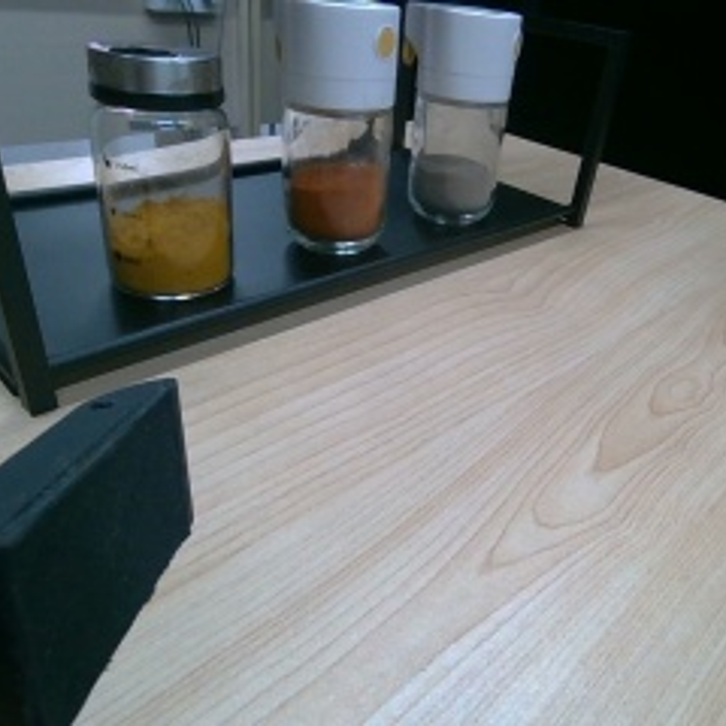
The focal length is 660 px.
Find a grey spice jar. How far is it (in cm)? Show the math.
Position in the image: (458, 113)
Edge pixels: (412, 114), (506, 114)
Size in pixels = 506 - 412 = 94 px
Real size ~ 6.2 cm
Distance from the camera = focal length * real size / size in pixels = 660 * 6.2 / 94 = 43.5 cm
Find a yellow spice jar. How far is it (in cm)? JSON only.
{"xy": [161, 173], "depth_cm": 29.9}
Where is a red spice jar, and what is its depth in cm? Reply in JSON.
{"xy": [337, 128], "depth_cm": 36.3}
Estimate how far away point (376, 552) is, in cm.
21.8
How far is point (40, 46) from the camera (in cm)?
137.8
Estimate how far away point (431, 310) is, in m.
0.376
